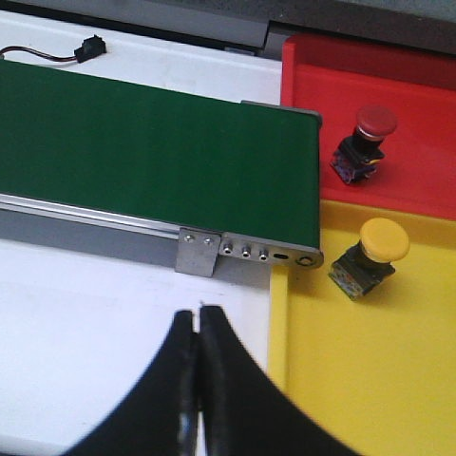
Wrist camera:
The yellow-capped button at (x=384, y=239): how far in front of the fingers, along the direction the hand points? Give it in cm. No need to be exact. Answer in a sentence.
The approach depth from the fingertips to the yellow-capped button at (x=384, y=239) is about 23 cm.
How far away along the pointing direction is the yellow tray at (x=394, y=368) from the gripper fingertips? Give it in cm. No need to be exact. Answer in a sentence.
Counting only the direction the gripper points, the yellow tray at (x=394, y=368) is ahead of the jaw tips by 22 cm.
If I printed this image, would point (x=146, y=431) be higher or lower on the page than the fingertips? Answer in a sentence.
In the image, point (x=146, y=431) appears lower than the fingertips.
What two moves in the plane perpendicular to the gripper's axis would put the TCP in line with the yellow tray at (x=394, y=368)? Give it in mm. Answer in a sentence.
To center the yellow tray at (x=394, y=368) on the tool axis, the gripper moves 157 mm to the right and 177 mm down.
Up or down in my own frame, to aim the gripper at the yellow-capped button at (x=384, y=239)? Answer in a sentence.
In the gripper's own frame, the vertical direction toward the yellow-capped button at (x=384, y=239) is down.
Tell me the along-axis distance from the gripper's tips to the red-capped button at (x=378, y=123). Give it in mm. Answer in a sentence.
The forward distance from the fingertips along the gripper's axis to the red-capped button at (x=378, y=123) is 339 mm.
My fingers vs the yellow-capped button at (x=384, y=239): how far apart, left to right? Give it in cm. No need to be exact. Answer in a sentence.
Seen from the wrist camera, the yellow-capped button at (x=384, y=239) is offset from the fingertips by 14 cm to the right.
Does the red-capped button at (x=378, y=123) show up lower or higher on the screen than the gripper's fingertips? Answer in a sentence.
The red-capped button at (x=378, y=123) is higher in the image.
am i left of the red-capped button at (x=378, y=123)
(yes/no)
Yes
